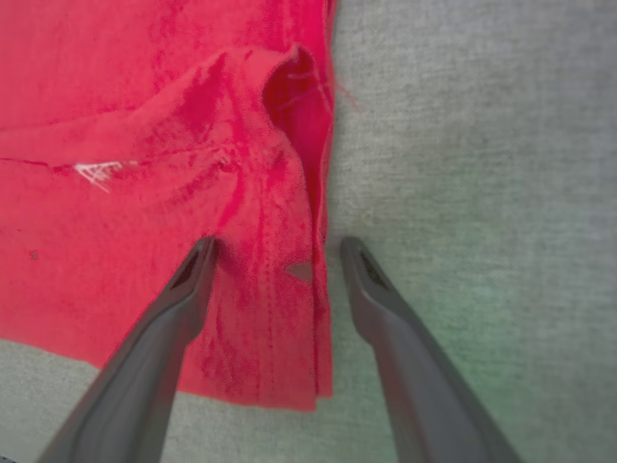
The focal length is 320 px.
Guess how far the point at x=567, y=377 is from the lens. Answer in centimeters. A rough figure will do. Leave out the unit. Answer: 9
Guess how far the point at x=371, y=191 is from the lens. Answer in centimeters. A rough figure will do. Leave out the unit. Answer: 9
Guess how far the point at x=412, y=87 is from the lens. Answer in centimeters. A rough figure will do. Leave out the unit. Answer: 9
